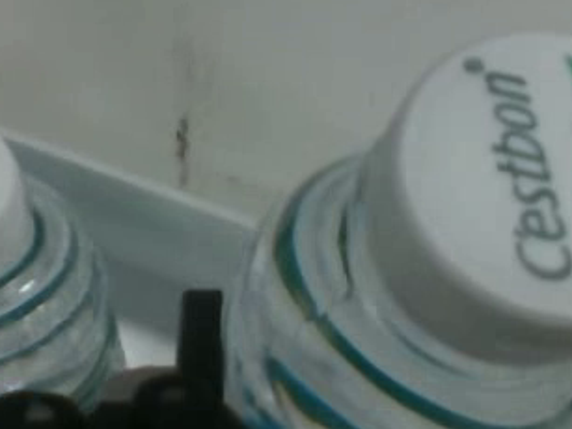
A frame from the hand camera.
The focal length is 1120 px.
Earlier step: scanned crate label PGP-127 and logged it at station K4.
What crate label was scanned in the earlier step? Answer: PGP-127
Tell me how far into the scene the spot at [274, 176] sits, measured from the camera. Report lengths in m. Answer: 0.454
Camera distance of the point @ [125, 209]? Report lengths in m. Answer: 0.397
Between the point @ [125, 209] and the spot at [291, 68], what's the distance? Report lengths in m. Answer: 0.115
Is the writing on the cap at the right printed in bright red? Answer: No, the writing on that cap is dark grey-green, not bright red.
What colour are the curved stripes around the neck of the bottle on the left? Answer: They are teal, a blue-green colour.
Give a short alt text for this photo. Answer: Close-up of two capped clear bottles
